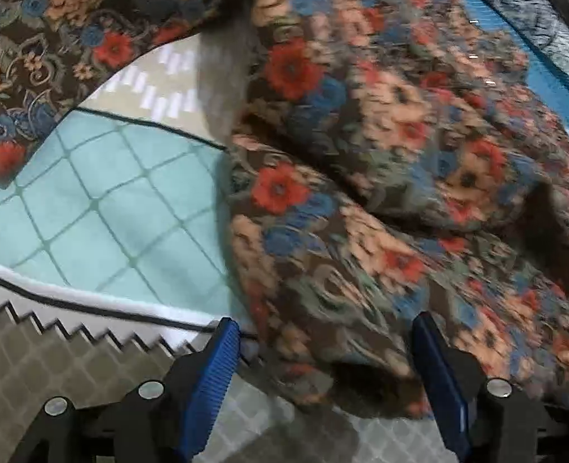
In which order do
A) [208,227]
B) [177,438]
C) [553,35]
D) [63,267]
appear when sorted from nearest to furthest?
[177,438], [63,267], [208,227], [553,35]

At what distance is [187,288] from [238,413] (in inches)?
1.87

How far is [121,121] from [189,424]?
118 millimetres

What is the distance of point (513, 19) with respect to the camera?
550 millimetres

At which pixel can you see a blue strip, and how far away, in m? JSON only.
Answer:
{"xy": [556, 92], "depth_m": 0.558}

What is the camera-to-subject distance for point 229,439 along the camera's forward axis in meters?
0.102

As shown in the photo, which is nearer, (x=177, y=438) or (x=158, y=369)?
(x=177, y=438)

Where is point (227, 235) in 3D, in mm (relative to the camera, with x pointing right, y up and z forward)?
(-22, -2, 131)

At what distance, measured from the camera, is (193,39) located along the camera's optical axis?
16.0 centimetres

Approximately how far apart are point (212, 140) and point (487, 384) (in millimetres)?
135

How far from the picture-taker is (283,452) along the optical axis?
0.350 feet

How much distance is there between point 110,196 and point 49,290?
0.041 m

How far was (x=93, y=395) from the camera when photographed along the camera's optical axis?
9.0cm

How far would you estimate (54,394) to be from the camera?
8.3 cm

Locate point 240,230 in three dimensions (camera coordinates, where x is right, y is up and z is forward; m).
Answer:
(-0.016, 0.000, 0.121)

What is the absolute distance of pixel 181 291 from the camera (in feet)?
0.381

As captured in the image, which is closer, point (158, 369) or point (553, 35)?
point (158, 369)

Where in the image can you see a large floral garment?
[377,148]

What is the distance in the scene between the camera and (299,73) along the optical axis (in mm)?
121
